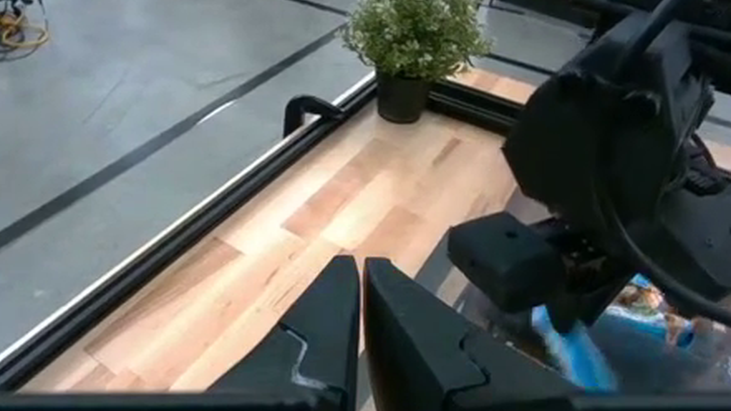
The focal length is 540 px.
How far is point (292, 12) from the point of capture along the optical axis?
3204 mm

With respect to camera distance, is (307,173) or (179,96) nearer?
(307,173)

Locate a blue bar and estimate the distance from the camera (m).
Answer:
[577, 347], 0.375 m

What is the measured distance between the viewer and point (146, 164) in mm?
1973

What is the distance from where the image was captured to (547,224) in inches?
12.65

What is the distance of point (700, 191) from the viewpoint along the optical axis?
0.940 feet

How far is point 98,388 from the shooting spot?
41.8 centimetres

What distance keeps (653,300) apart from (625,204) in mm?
323

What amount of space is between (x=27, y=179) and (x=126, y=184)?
14.65 inches

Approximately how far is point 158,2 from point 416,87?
9.750ft

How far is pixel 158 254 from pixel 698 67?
0.458m

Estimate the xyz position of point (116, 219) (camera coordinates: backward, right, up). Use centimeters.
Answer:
(-174.1, -84.3, -4.8)

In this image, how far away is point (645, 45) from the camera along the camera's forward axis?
204 millimetres

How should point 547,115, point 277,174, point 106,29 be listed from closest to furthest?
point 547,115, point 277,174, point 106,29

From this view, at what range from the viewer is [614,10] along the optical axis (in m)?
0.247

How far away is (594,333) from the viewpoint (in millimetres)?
470

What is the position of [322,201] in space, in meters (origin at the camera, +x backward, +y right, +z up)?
(-0.627, -0.052, 0.005)

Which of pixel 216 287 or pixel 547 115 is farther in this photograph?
pixel 216 287
